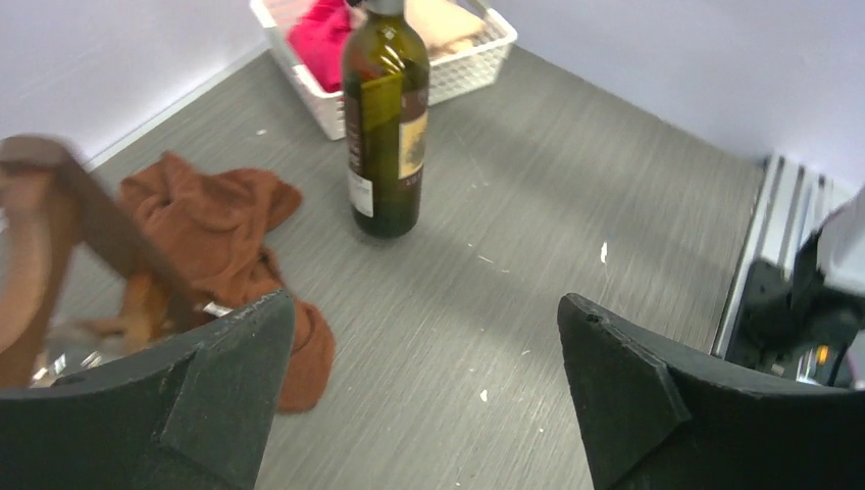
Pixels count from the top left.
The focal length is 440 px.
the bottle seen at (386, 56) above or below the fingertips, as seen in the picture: above
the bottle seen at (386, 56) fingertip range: 0.246 meters
